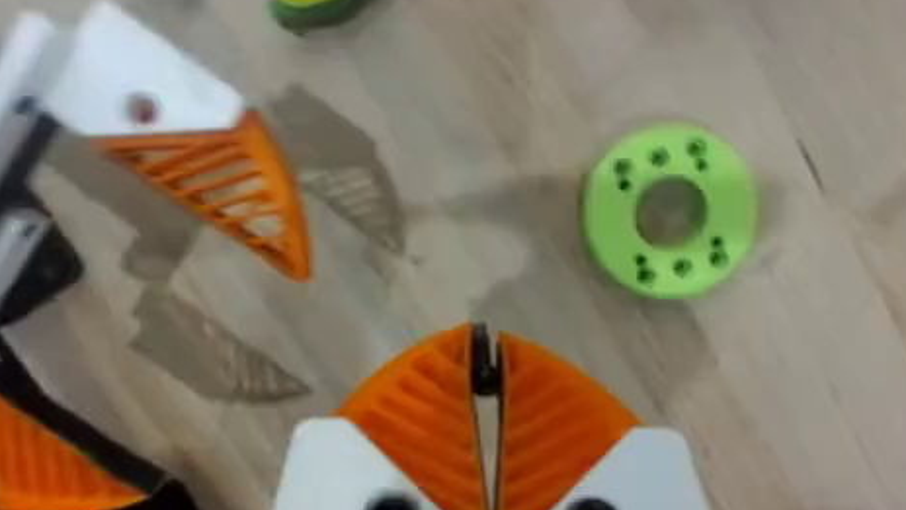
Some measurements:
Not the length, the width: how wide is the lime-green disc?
3.4 in
